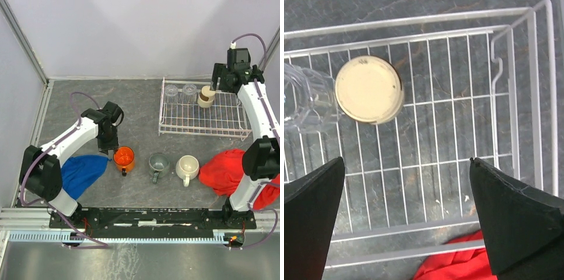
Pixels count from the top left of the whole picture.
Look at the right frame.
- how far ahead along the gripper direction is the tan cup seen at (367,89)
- roughly 4.0 in
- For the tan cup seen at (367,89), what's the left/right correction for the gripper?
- left by 1.5 in
